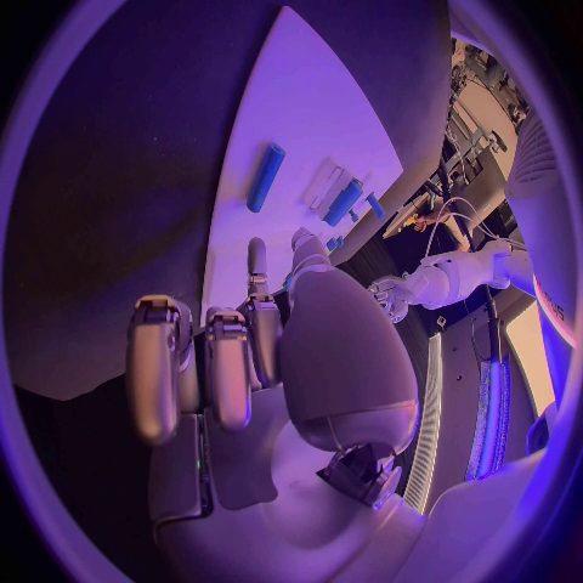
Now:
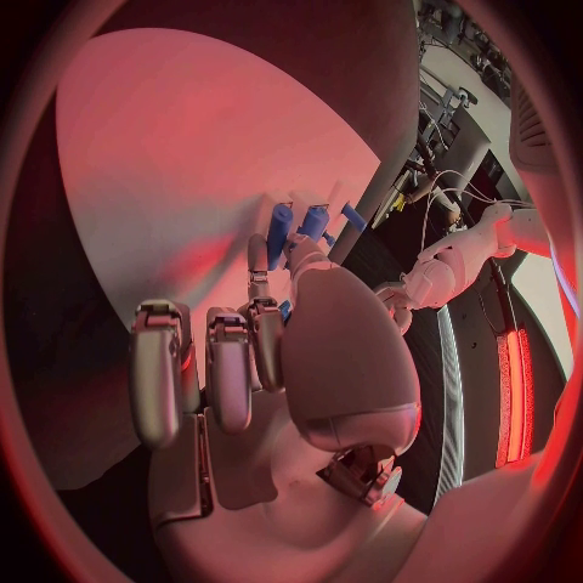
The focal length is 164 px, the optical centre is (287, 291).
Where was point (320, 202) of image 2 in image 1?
[356, 178]
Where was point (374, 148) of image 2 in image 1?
[401, 159]
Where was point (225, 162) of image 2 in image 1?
[320, 124]
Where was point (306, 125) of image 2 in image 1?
[363, 123]
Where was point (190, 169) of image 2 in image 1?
[305, 117]
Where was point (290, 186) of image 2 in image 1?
[343, 158]
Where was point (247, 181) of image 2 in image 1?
[324, 142]
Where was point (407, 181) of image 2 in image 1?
[424, 202]
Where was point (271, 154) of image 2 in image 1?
[341, 132]
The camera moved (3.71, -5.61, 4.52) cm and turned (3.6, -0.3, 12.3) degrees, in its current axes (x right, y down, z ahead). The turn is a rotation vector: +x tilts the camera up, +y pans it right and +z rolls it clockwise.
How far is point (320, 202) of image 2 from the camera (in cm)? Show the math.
Match in image 1: (356, 178)
Lens distortion: too large to triangulate
Depth ≈ 14.2 cm
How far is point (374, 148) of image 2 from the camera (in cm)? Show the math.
Match in image 1: (401, 159)
Lens distortion: too large to triangulate
Depth ≈ 19.7 cm
